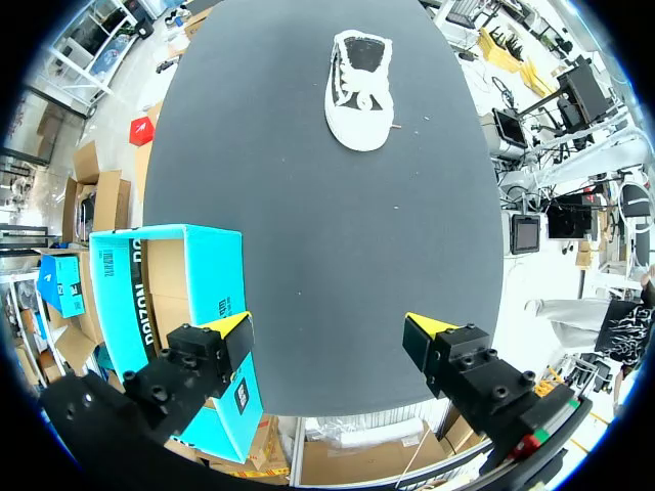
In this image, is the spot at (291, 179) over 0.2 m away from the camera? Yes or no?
Yes
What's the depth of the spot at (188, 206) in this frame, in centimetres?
Around 30.8 cm
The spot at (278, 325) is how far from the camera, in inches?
Around 12.3 in
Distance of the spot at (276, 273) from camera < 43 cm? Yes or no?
Yes
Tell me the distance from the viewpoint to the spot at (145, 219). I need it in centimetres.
Around 30.7 cm
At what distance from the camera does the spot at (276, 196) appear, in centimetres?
Around 31.1 cm
